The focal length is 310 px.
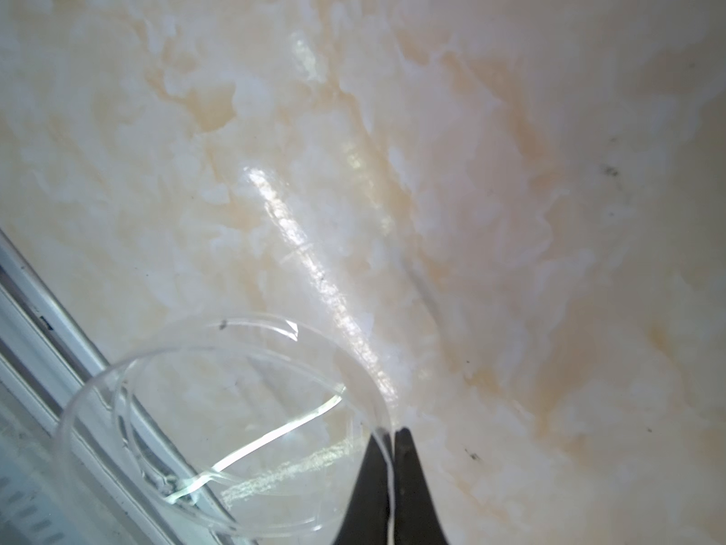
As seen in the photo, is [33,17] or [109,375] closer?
[33,17]

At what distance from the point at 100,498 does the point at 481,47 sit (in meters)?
0.283

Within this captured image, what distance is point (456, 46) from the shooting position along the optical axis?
10.1cm

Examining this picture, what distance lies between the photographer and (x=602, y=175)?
4.07 inches

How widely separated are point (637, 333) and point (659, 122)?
0.075 m

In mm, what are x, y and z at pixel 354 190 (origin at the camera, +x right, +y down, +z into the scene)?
(-3, -30, 120)

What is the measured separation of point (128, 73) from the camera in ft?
0.401

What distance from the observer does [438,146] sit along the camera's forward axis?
0.362 ft

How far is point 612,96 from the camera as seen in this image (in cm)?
9.7

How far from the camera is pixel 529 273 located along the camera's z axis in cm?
11.7

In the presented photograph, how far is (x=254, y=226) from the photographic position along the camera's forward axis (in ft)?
0.428

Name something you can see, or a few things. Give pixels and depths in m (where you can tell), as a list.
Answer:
- clear round dish (219, 424)
- table (567, 188): 0.106 m

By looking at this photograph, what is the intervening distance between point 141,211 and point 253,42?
3.12 inches

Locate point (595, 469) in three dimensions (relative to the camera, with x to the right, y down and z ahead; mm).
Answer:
(111, 88, 135)

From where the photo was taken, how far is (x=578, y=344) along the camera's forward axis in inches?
4.76

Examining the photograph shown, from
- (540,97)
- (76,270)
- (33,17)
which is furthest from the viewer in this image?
(76,270)

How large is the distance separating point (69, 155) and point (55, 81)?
2.5 cm
